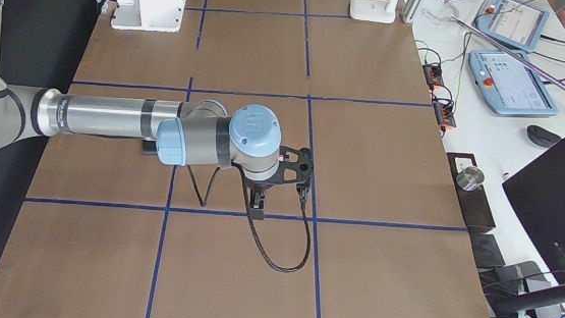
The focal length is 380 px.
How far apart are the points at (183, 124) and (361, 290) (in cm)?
65.4
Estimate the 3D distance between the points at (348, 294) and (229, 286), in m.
0.287
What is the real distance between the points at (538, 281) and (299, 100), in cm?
79.5
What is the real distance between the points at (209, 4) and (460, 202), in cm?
109.2
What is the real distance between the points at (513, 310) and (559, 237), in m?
0.235
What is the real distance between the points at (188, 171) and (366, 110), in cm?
59.7
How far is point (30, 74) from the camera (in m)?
1.190
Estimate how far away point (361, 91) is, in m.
1.255
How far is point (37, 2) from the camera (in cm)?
117.1
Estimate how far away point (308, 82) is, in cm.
127.8
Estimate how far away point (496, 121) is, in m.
1.305
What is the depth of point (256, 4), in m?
1.505
